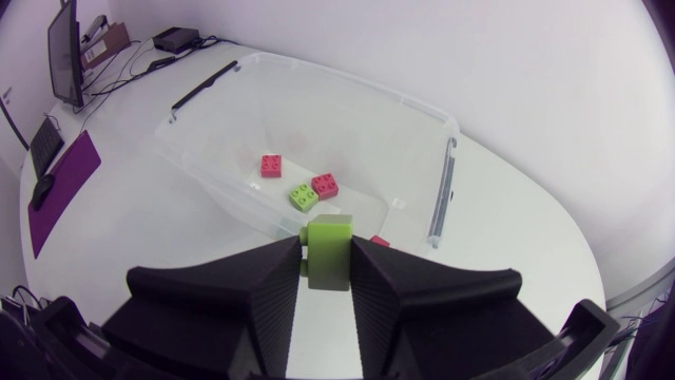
What distance is there between the green brick seen at (329, 251) and the point at (188, 168)?
a. 26 cm b. 15 cm
Answer:
b. 15 cm
Camera distance of the point at (510, 108)?
a. 26 cm b. 39 cm c. 59 cm
Answer:
b. 39 cm
How far away does the green brick seen at (329, 251) sit from the point where this was shot?
a. 29 cm b. 17 cm c. 6 cm d. 10 cm
Answer:
d. 10 cm
I'm trying to tell which is farther from the camera, the point at (137, 221) or the point at (187, 43).
a. the point at (187, 43) b. the point at (137, 221)
Answer:
a. the point at (187, 43)
Depth check: which is nearer the camera, the point at (327, 30) or the point at (515, 136)?
a. the point at (327, 30) b. the point at (515, 136)
Answer:
b. the point at (515, 136)
Work out how much farther the point at (309, 176) lies from the camera than the point at (188, 168) does.
a. 21 cm b. 32 cm
Answer:
a. 21 cm
need distance the point at (510, 108) to the point at (515, 136)
a. 4 cm b. 2 cm c. 7 cm d. 1 cm
Answer:
c. 7 cm
